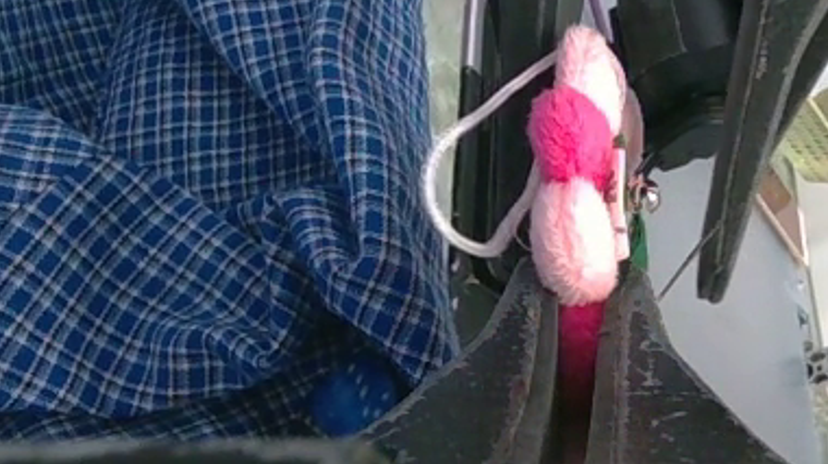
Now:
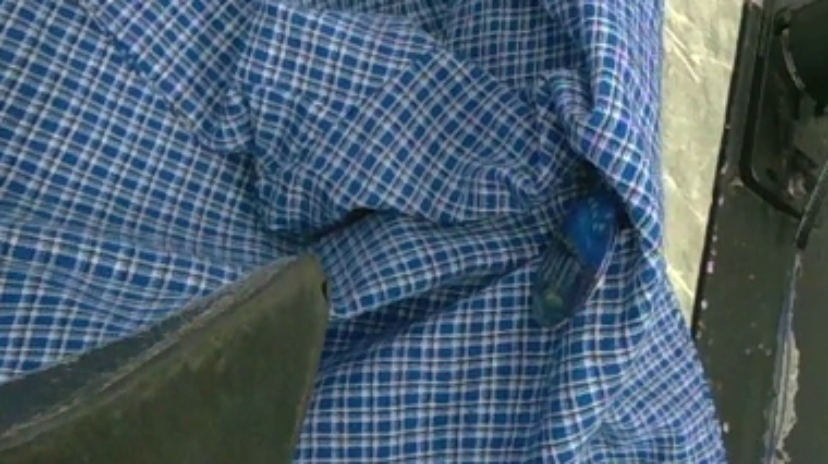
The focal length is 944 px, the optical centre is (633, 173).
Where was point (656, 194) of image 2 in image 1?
hidden
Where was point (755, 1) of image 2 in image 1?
[472, 66]
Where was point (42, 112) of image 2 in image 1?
out of view
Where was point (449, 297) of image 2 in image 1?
out of view
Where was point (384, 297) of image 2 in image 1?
out of view
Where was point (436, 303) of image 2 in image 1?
out of view
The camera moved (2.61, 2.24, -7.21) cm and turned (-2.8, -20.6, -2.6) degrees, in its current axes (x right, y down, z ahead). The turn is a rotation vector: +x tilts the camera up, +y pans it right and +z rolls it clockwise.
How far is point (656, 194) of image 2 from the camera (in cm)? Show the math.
Match in image 1: hidden, so can't triangulate
Depth ≈ 25.7 cm
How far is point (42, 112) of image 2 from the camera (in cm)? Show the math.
Match in image 1: out of view, so can't triangulate
Depth ≈ 27.6 cm
